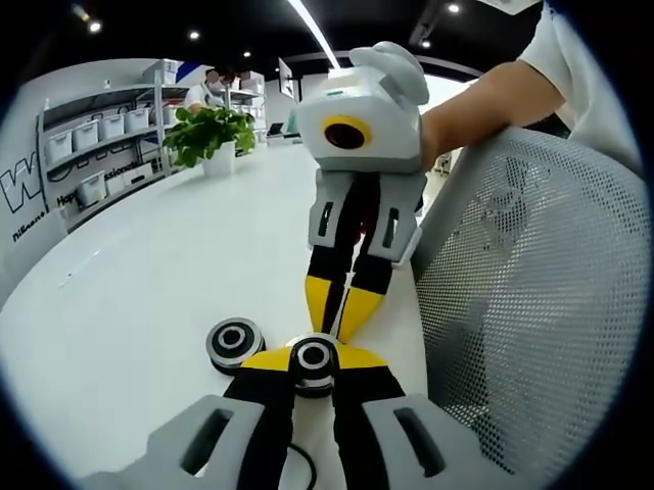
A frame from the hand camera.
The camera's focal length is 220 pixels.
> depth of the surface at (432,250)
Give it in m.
0.222 m
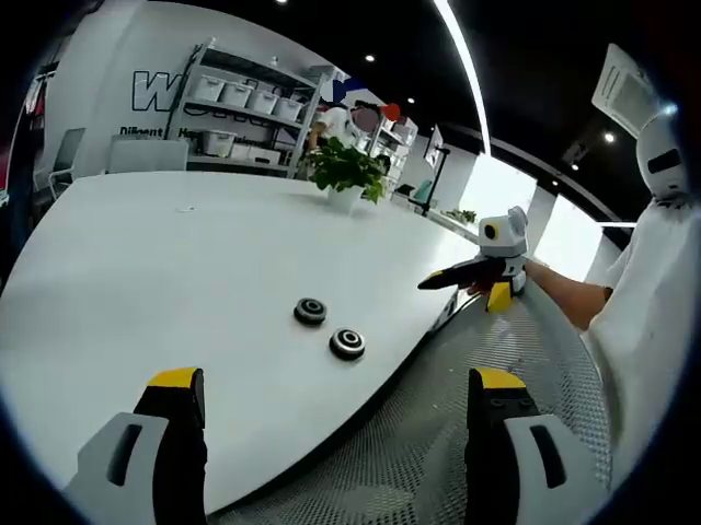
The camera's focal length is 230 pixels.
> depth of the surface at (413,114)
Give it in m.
4.375 m
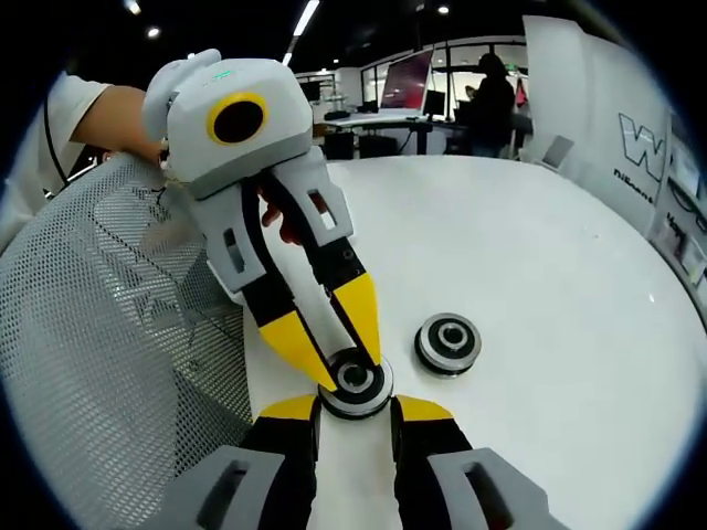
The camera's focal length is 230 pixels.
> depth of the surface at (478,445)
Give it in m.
0.098 m
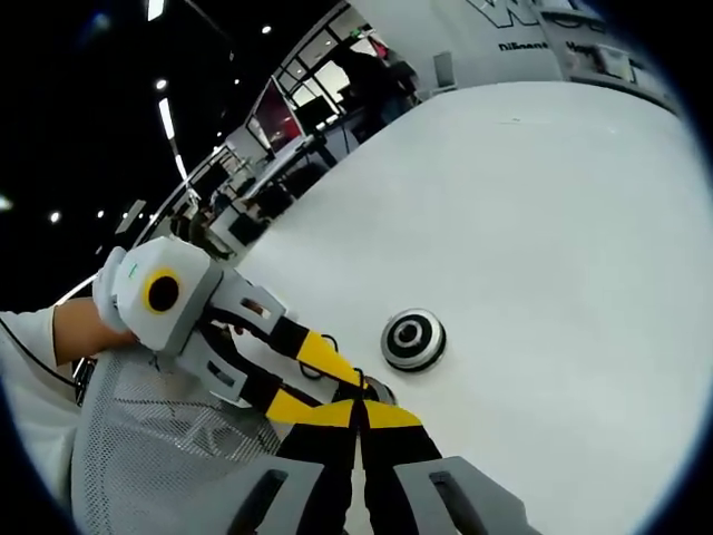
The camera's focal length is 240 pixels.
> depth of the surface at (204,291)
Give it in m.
0.136 m
